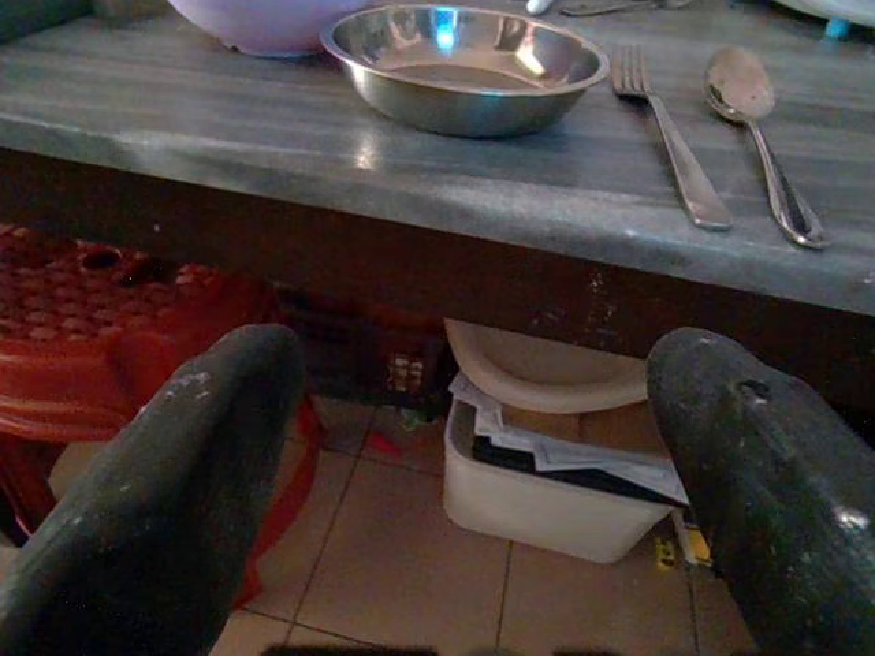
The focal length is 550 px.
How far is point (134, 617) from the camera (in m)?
0.057
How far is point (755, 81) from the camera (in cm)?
31.2
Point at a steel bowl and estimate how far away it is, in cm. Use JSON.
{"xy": [462, 71], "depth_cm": 30.8}
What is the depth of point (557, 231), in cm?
21.8
